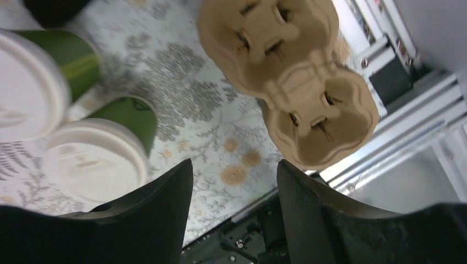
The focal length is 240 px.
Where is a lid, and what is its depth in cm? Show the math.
Pixel: (34, 91)
Opposite edges: (35, 44), (35, 138)
Apparent span = 138 - 44 = 94 px
True span: about 7.4 cm
Depth = focal length * true span / apparent span = 240 * 7.4 / 94 = 18.9 cm
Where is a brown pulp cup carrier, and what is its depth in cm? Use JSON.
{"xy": [268, 38], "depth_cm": 23.9}
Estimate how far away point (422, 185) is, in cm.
39.9
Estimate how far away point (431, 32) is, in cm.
28.3
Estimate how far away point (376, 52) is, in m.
0.304
